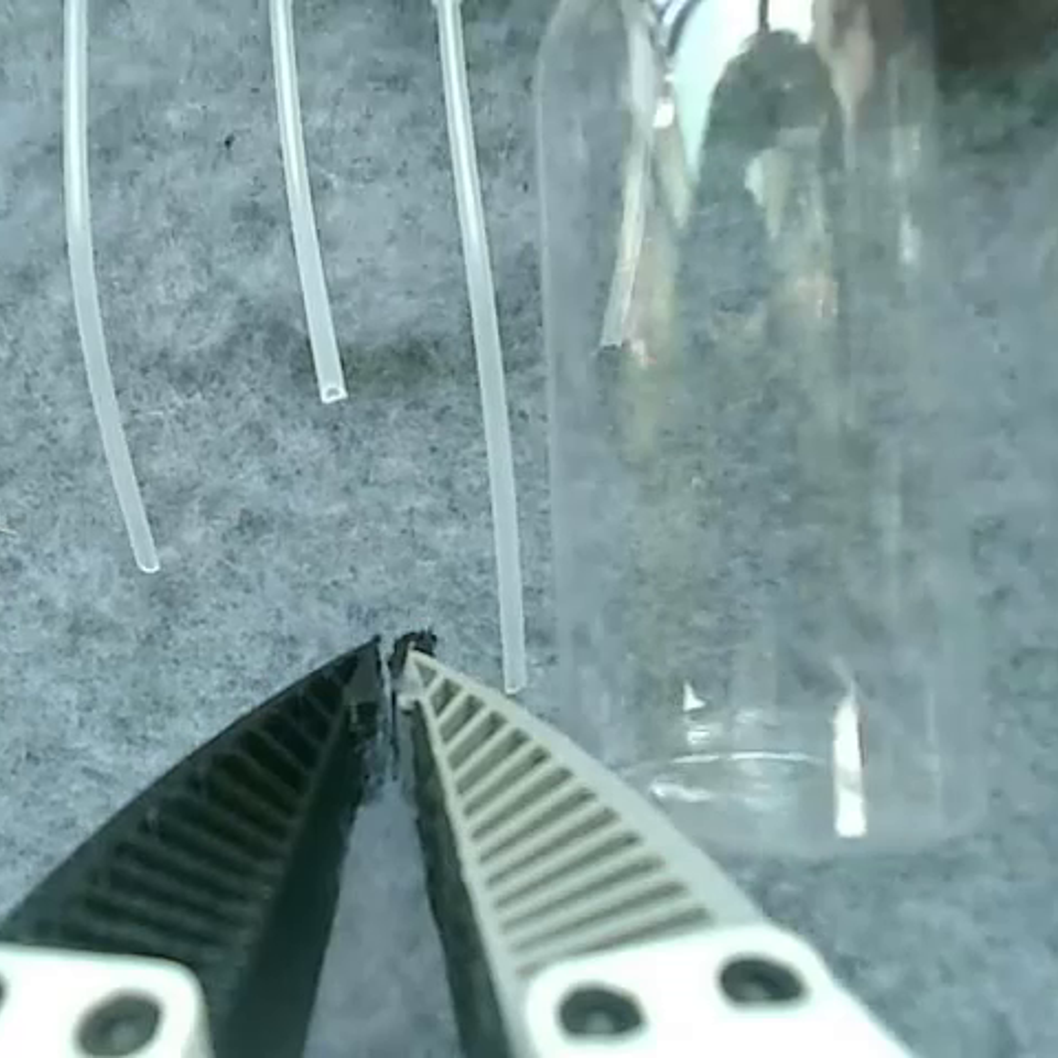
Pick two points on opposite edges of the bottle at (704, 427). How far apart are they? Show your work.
True size ≈ 4.9 cm
Edge pixels: (553, 433), (960, 417)
Size in pixels = √((960 − 553)² + (433 − 417)²) = 407 px
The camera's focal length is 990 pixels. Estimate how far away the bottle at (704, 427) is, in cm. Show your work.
Depth = focal length × true size ÷ size in pixels = 990 × 4.9 ÷ 407 = 11.9 cm
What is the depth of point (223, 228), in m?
0.14
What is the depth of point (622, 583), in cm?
12.9
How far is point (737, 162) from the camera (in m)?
0.13
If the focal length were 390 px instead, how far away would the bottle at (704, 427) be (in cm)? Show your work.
Depth = focal length × true size ÷ size in pixels = 390 × 4.9 ÷ 407 = 4.7 cm
